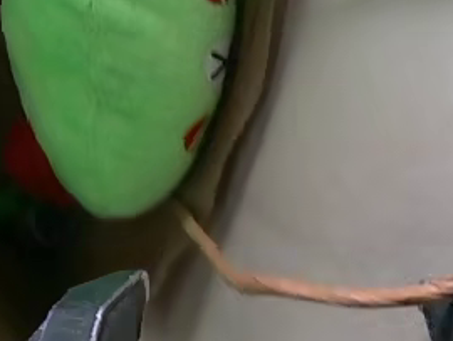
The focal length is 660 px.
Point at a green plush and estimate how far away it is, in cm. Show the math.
Location: (118, 0)
Edges: (2, 19), (234, 19)
Apparent size = 234 - 2 = 232 px
Real size ≈ 5.3 cm
Distance = focal length * real size / apparent size = 660 * 5.3 / 232 = 15.1 cm
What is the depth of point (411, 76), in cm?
12.6
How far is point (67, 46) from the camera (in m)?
0.144
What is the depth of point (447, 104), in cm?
11.8
